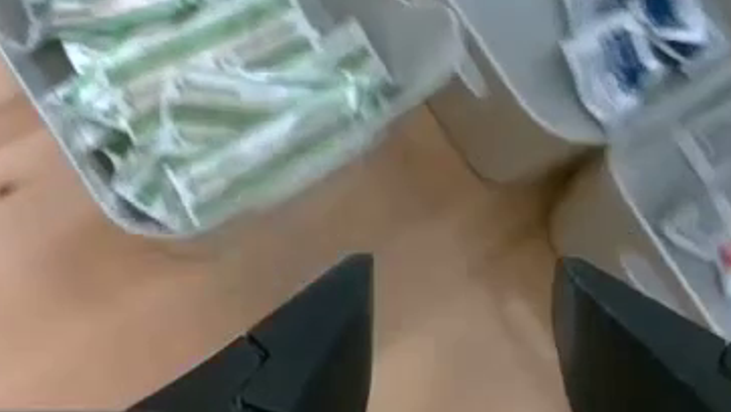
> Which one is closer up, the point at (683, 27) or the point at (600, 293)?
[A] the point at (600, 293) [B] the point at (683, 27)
A
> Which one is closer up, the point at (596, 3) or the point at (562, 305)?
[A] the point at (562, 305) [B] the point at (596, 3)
A
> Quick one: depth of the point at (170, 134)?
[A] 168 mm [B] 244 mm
B
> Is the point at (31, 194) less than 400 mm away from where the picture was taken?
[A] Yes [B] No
A
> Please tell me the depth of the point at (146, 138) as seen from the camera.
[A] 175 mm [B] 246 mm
B
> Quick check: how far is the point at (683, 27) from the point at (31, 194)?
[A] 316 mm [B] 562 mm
A
